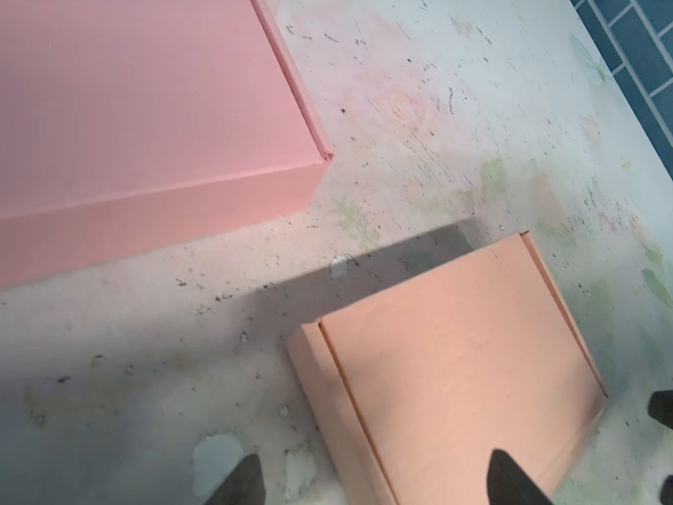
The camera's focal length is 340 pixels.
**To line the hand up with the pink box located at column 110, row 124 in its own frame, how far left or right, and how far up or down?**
90 mm left, then 77 mm up

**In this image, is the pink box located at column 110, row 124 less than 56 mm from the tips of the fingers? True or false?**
false

